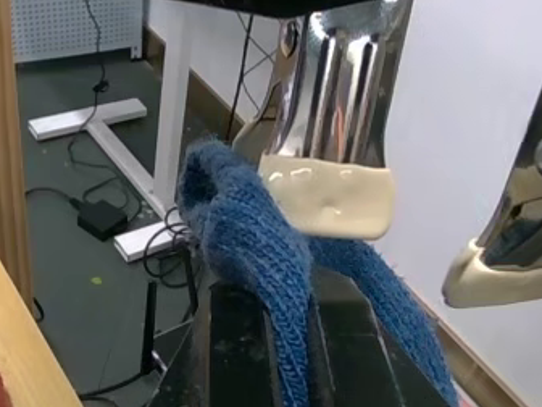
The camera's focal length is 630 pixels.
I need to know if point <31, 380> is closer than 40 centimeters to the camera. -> Yes.
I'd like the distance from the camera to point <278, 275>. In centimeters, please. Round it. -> 8 centimeters.
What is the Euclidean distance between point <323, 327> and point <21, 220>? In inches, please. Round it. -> 16 inches.
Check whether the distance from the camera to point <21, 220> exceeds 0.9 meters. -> No.
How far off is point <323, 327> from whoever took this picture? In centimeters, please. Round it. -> 7 centimeters.
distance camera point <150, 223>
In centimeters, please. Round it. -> 128 centimeters.
